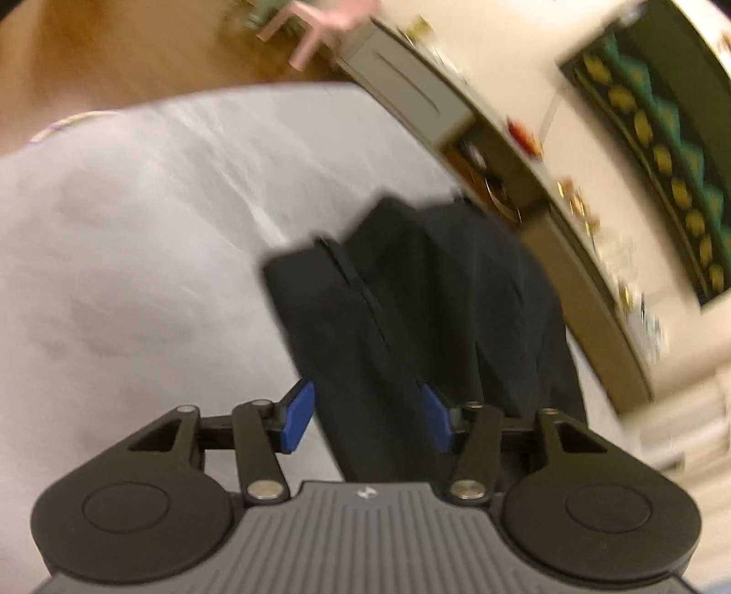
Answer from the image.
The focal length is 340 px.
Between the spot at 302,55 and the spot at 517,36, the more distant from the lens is the spot at 302,55.
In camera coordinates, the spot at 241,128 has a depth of 263 mm.
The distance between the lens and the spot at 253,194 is 238 mm.
